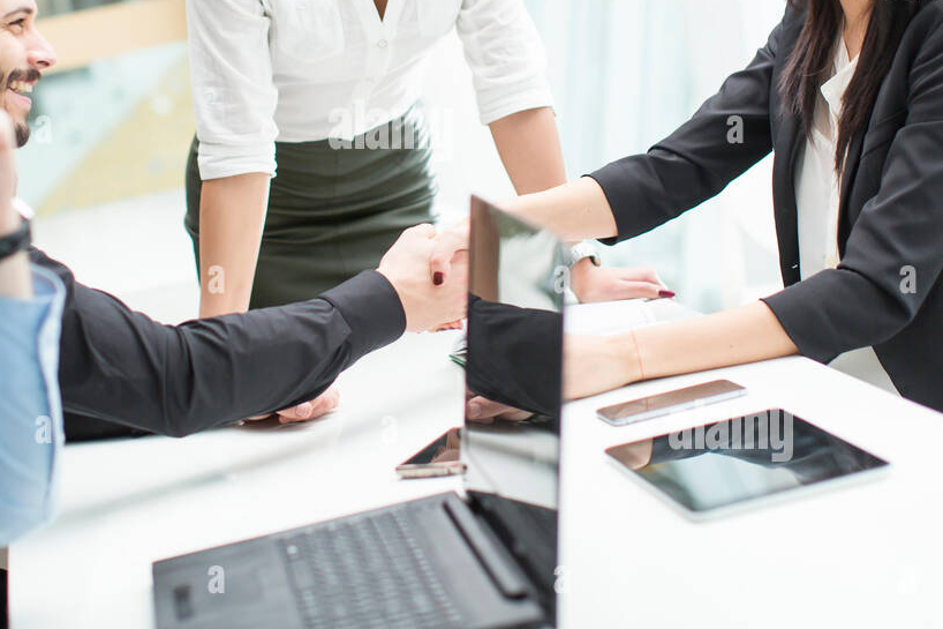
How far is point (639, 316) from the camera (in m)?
1.64
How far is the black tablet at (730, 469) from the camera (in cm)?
114.2
